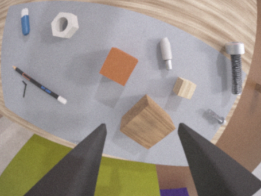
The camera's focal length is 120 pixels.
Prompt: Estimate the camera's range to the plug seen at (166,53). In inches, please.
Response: Looks like 5.0 in.

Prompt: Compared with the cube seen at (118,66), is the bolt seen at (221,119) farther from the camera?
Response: yes

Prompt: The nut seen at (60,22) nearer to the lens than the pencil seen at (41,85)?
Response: yes

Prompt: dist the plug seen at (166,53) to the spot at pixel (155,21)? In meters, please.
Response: My estimate is 0.045 m.

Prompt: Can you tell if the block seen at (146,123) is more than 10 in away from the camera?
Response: no

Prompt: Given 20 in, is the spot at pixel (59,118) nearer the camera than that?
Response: yes

